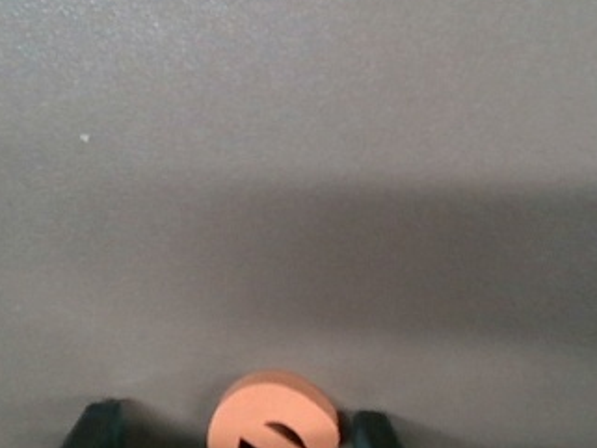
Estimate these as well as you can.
(1) Depth estimate for the surface at (90, 296), please. Measure in centimeters. Round it.
Solution: 15 cm
(2) What's the distance to the surface at (186, 303) from the camera position in centimeters? Round it.
Solution: 15 cm
(3) Checking: how far is the surface at (333, 45) from my camera right now in centimeters? Round it.
Solution: 14 cm
(4) What's the distance from my viewpoint to the surface at (393, 88) in centimeters? Round it.
Solution: 14 cm
